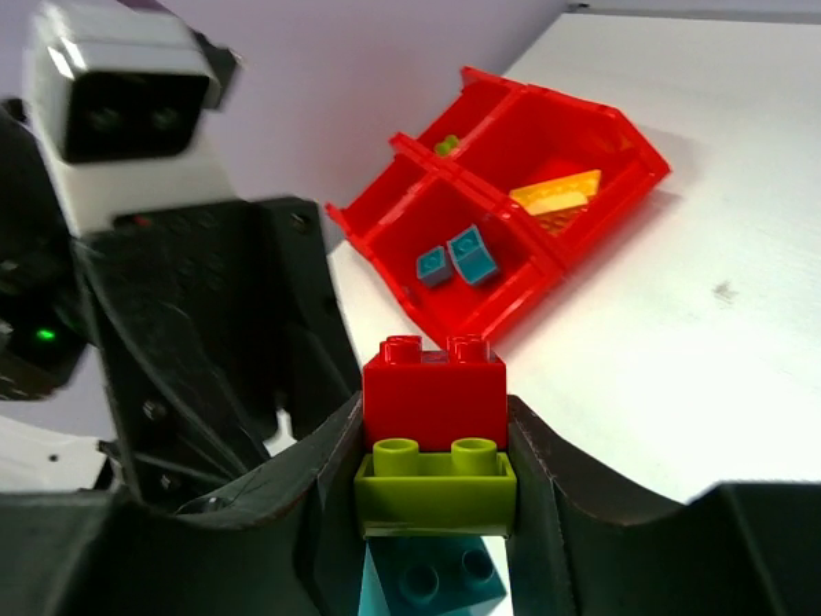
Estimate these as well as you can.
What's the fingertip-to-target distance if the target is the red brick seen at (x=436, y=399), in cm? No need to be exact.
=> 3 cm
